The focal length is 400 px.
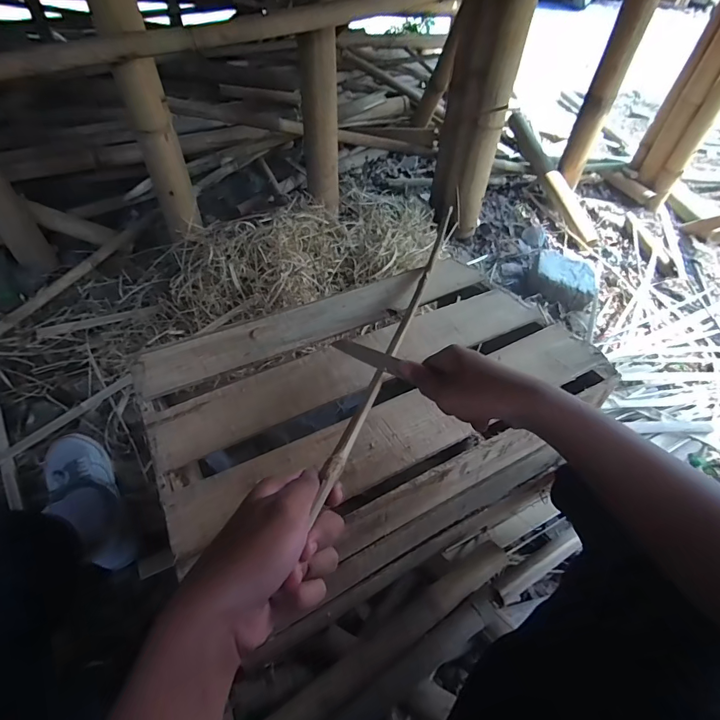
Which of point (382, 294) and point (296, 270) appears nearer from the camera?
point (382, 294)

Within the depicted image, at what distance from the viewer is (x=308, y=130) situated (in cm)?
116.1

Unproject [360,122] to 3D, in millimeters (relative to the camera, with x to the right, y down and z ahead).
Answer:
(1, -1049, 1746)

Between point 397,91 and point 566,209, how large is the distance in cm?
93.4

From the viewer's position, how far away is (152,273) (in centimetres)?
121.7

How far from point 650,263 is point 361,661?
5.451 feet

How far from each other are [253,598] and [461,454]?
0.971 feet

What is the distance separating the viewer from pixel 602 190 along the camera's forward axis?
1.906 metres

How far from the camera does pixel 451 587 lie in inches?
24.52

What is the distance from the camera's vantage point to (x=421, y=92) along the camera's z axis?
1775mm

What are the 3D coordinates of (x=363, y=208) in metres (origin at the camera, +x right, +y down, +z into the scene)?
(0.011, -0.516, 1.345)

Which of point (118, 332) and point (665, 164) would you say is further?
point (665, 164)

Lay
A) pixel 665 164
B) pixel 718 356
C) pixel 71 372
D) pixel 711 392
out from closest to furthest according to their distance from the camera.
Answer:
1. pixel 71 372
2. pixel 711 392
3. pixel 718 356
4. pixel 665 164

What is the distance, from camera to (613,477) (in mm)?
330

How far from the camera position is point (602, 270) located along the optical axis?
1.486m

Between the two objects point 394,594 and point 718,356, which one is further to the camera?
point 718,356

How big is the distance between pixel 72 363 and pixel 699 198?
113.27 inches

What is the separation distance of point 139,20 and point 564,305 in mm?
1365

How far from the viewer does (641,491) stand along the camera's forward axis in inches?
12.49

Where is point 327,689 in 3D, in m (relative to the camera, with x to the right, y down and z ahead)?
(-0.042, 0.429, 0.516)

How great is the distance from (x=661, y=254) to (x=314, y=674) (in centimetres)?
179.4

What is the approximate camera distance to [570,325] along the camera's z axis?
1.261 metres

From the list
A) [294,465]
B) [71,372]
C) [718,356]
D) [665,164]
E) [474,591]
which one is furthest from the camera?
[665,164]
